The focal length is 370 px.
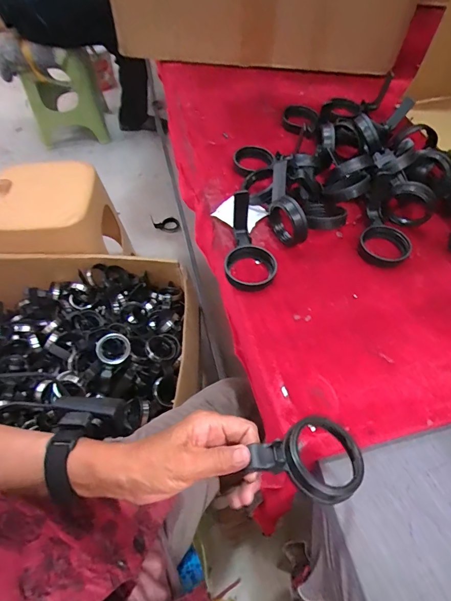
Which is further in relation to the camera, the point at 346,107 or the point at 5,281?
the point at 5,281

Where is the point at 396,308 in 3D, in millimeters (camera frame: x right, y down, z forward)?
(226, 10, 482)

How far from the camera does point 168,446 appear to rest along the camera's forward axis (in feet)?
1.037

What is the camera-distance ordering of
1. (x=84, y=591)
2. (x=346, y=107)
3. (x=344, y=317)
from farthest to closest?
1. (x=346, y=107)
2. (x=344, y=317)
3. (x=84, y=591)

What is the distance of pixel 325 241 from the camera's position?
537 mm

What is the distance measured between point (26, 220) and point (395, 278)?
92.6 cm

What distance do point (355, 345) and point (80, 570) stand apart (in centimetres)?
35.7

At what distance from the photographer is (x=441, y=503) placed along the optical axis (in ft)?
1.226

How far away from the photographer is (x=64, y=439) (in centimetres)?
34.4

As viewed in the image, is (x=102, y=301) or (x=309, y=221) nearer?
(x=309, y=221)

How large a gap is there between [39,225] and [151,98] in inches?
43.68

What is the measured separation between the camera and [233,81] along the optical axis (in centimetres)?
82.4

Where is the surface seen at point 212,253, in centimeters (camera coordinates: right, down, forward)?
(-2.1, -7.7, 59.8)

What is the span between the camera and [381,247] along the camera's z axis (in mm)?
526

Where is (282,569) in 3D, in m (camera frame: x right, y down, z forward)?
(0.136, 0.647, 0.880)

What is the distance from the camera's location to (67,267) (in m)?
1.016

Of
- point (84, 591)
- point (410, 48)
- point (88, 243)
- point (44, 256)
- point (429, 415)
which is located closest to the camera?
point (84, 591)

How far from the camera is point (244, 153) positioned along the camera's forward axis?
2.205 ft

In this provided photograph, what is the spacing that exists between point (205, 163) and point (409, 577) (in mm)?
589

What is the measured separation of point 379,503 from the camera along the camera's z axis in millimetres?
373

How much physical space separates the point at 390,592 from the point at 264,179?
54.8 cm

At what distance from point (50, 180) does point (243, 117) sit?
0.572m

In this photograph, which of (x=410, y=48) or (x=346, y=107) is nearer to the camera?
(x=346, y=107)
